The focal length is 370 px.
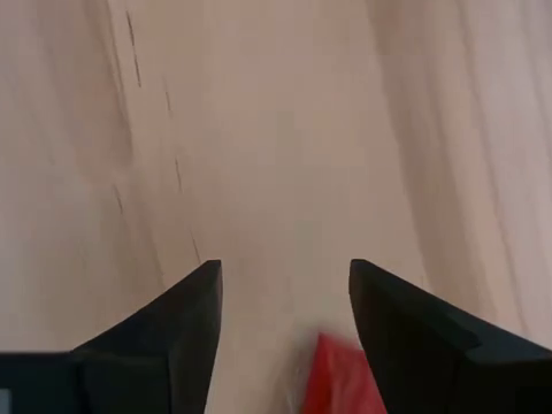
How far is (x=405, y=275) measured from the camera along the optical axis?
16.9 cm

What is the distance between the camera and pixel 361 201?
0.531 feet

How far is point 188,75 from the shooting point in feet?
0.451

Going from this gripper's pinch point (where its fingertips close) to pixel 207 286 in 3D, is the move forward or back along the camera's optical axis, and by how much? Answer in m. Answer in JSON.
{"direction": "back", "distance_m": 0.025}

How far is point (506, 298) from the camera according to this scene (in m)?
0.189

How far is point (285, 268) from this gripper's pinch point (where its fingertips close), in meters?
0.041

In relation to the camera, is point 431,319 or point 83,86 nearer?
point 431,319

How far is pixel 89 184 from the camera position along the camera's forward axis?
0.412ft

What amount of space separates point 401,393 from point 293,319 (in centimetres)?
7.5

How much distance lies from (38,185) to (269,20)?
0.106m

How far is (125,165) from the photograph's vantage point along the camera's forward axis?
13.0cm

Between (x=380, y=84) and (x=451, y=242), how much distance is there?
0.080 metres

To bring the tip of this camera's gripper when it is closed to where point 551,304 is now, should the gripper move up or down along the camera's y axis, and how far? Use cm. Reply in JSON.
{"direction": "down", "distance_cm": 3.1}

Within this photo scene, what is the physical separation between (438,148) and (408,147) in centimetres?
1.7

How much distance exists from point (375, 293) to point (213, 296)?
38mm

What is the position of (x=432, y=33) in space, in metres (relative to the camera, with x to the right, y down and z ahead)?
(0.072, -0.080, 0.175)

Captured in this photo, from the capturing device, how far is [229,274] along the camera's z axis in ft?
0.466

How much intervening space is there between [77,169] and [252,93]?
0.230ft

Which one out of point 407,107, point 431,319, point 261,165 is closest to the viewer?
point 431,319

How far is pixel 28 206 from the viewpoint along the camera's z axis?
0.391ft

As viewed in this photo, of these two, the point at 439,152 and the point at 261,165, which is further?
the point at 439,152

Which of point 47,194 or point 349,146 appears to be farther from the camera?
point 349,146

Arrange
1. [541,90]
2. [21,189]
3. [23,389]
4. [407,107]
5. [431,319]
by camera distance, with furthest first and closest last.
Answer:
1. [541,90]
2. [407,107]
3. [21,189]
4. [431,319]
5. [23,389]

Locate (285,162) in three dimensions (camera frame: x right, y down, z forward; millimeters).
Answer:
(4, -18, 150)

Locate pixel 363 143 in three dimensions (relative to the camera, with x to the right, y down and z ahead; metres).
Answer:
(0.037, -0.027, 0.163)

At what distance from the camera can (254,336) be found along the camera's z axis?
5.71 inches

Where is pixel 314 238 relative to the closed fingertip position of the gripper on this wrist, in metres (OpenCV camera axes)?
(0.011, -0.006, 0.045)
